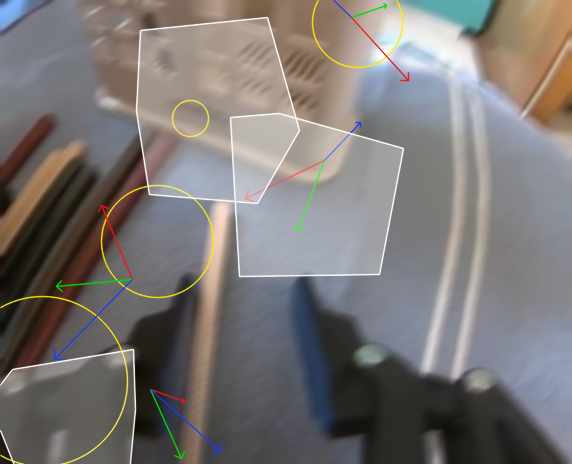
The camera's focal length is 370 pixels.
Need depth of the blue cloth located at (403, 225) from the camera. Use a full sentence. The blue cloth located at (403, 225) appears at a camera distance of 14.9 cm.
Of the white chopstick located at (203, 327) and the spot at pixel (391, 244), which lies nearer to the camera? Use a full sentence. When the white chopstick located at (203, 327) and the spot at pixel (391, 244) are compared by distance to the camera, the closer is the white chopstick located at (203, 327).
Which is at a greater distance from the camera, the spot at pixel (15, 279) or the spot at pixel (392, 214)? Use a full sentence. Of the spot at pixel (15, 279) and the spot at pixel (392, 214), the camera is farther from the spot at pixel (392, 214).
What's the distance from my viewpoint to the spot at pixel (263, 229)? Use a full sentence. Relative to the camera, the spot at pixel (263, 229) sits at a depth of 14.4 cm.
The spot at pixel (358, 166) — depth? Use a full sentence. The distance between the lens and the spot at pixel (358, 166) is 16.5 cm.
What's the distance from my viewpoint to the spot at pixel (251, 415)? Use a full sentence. Measured from the camera, the spot at pixel (251, 415) is 10.7 cm away.
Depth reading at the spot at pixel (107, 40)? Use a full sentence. The spot at pixel (107, 40) lies at roughly 13.5 cm from the camera.
